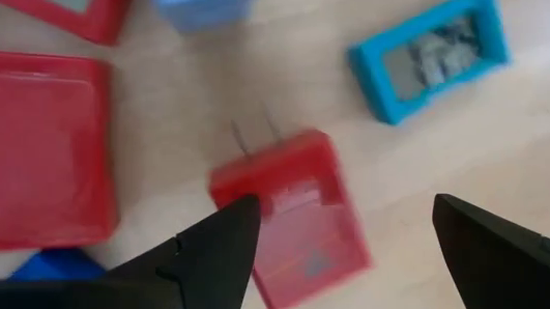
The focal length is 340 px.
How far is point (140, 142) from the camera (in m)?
0.12
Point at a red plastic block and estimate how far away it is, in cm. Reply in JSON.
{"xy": [53, 206], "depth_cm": 10.5}
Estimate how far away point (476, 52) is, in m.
0.14
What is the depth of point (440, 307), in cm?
17.7
